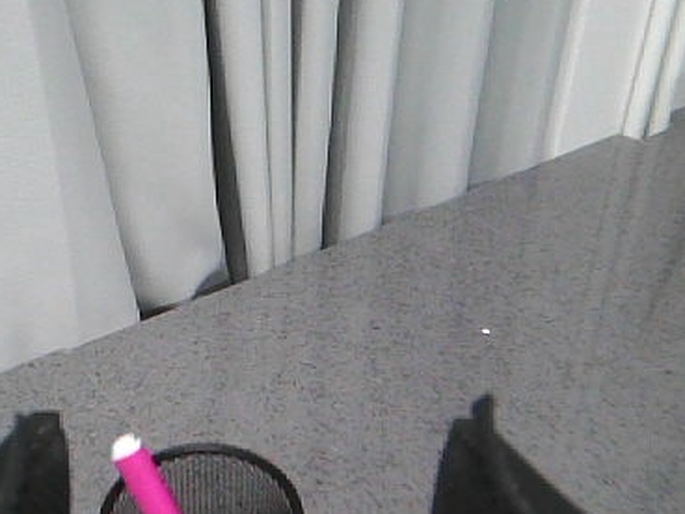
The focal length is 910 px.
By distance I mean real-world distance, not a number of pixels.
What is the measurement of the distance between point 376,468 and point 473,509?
481mm

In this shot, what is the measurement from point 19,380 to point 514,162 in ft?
1.790

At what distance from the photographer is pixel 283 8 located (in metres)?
0.665

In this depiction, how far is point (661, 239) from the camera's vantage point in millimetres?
838

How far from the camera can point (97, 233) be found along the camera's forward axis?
61.3 centimetres

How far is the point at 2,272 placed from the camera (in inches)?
22.91

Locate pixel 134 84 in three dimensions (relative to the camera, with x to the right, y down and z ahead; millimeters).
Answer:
(-145, -121, 629)

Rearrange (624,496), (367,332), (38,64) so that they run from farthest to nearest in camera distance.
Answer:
1. (367,332)
2. (624,496)
3. (38,64)

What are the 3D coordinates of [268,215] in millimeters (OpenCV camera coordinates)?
(-61, -34, 752)

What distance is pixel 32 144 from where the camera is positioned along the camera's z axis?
544 mm

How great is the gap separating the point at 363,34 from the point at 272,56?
91mm

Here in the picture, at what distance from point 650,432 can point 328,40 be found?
36.1 cm

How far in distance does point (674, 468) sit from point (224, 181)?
0.381m

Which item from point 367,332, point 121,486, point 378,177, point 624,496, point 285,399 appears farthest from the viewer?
point 378,177

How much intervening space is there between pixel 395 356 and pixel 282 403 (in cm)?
9.7

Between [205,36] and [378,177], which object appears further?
[378,177]

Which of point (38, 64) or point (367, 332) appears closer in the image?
point (38, 64)

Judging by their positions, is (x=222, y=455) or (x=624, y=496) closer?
(x=222, y=455)

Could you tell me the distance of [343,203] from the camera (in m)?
0.809

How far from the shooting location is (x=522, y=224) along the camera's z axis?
0.845 m

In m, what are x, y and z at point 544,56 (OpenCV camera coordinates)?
(0.191, -0.191, 0.892)

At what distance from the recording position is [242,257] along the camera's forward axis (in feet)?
2.545

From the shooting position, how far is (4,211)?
1.836 feet
